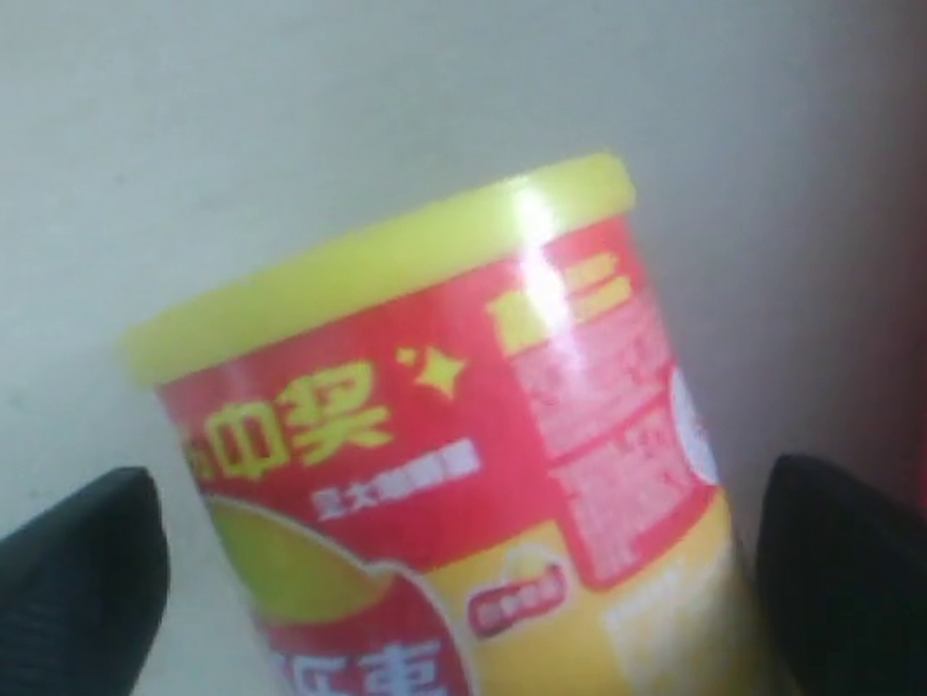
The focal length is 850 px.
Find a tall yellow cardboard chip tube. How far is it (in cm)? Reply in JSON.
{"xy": [447, 449], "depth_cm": 7.7}
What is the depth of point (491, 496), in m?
0.078
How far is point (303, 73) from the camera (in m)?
0.146
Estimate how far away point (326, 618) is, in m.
0.084
